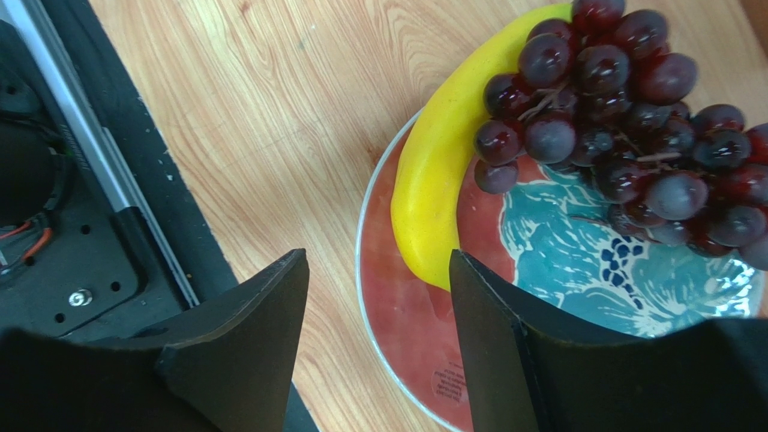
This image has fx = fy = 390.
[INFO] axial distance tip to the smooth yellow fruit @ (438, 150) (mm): 58
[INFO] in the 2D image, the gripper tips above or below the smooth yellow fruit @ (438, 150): below
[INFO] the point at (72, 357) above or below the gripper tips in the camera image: below
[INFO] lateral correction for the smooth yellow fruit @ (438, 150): right
